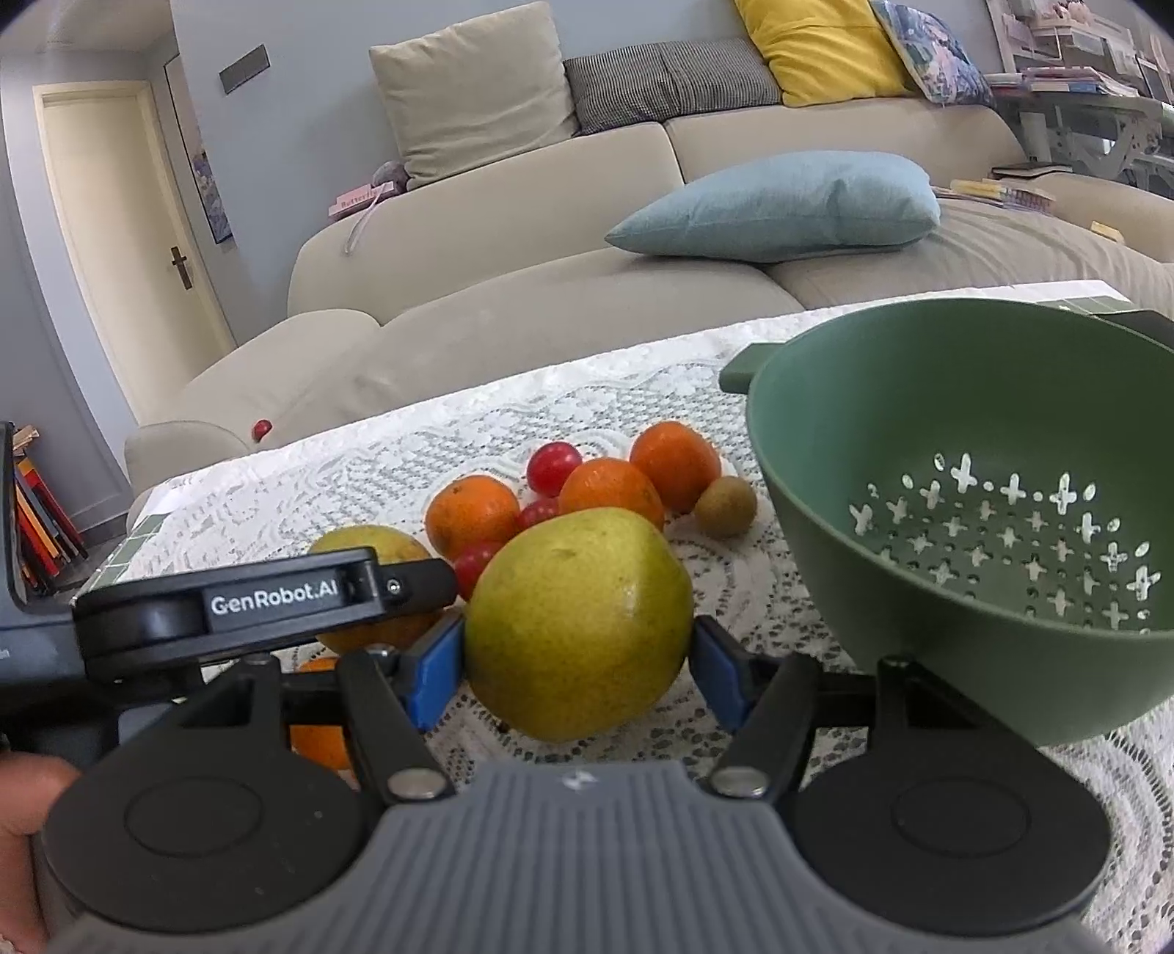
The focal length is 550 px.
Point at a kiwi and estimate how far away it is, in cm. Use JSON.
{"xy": [725, 505], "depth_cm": 23.1}
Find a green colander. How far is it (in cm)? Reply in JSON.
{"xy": [808, 470], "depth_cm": 19.4}
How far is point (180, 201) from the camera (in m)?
2.042
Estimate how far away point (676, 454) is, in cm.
24.6
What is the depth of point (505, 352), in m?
0.594
